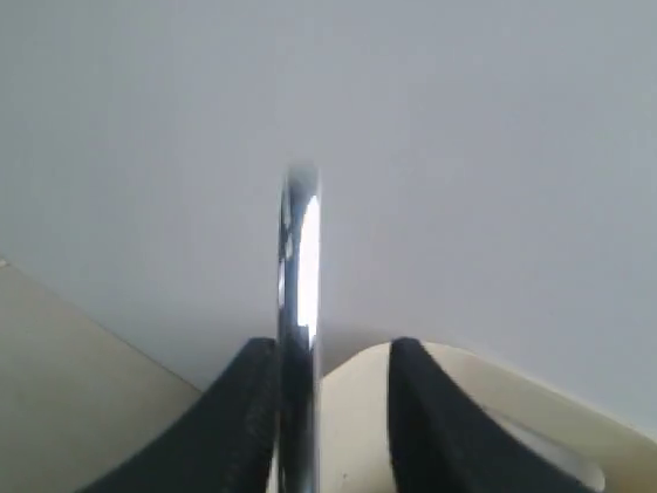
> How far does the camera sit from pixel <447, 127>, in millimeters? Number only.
295
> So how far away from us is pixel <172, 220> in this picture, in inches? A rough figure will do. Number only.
17
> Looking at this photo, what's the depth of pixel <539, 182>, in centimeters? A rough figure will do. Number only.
28
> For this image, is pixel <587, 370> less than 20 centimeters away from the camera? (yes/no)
No
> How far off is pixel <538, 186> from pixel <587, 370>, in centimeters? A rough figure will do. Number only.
9
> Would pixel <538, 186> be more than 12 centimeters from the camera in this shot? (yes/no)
Yes
